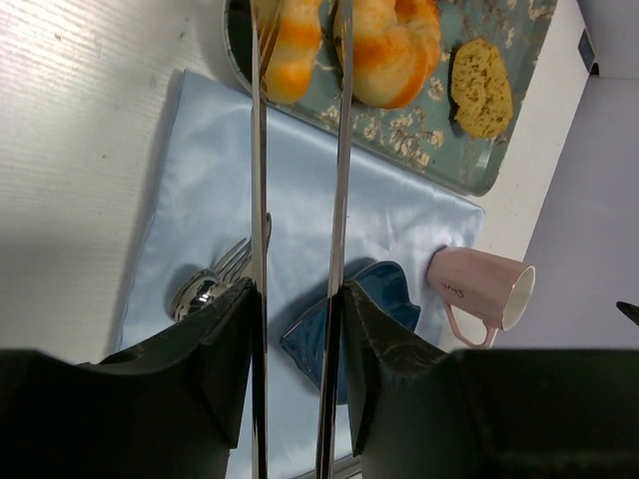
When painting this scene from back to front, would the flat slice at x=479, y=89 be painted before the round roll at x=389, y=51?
Yes.
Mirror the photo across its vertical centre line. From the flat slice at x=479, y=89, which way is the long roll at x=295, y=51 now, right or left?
Right.
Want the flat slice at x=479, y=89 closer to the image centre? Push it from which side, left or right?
Right.
